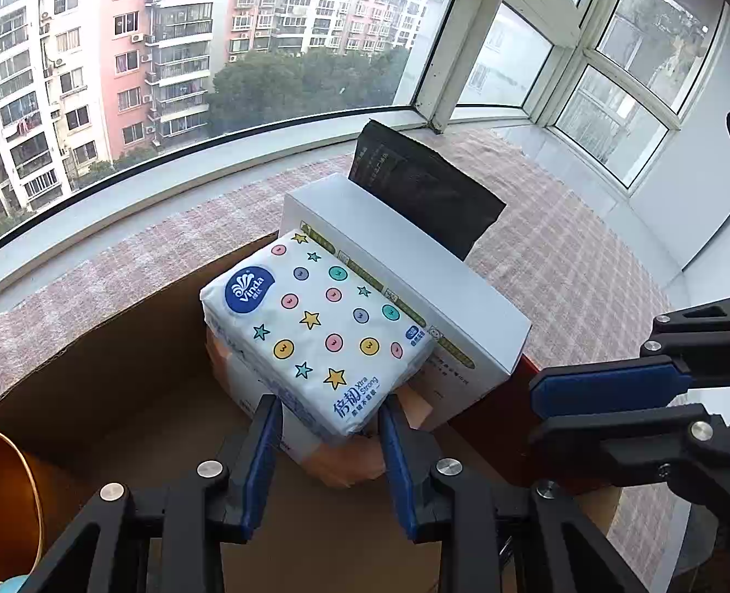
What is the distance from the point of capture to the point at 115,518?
0.047 metres

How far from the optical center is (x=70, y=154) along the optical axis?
20.7 cm

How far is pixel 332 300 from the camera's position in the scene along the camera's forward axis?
0.469 feet

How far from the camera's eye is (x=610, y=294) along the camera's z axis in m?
0.454

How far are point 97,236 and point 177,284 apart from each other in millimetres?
195

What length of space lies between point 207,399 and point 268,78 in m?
0.357

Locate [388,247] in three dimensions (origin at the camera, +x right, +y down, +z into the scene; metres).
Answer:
(0.011, -0.023, 0.158)

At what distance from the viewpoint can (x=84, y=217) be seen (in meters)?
0.241

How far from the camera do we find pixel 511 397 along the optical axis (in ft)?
0.690

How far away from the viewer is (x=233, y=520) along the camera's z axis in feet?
0.191

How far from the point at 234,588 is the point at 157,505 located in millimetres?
151

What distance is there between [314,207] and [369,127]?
0.241ft

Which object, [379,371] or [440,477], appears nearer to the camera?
[440,477]

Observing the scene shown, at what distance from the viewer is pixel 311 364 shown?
4.86 inches

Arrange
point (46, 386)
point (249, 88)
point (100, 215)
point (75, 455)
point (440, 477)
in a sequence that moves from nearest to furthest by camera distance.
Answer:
point (440, 477) → point (46, 386) → point (75, 455) → point (100, 215) → point (249, 88)

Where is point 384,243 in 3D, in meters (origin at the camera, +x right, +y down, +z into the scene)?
(0.009, -0.025, 0.159)

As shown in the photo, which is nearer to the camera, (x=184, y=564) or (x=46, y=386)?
(x=184, y=564)

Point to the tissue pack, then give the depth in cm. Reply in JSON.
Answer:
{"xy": [321, 328], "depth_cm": 13.4}
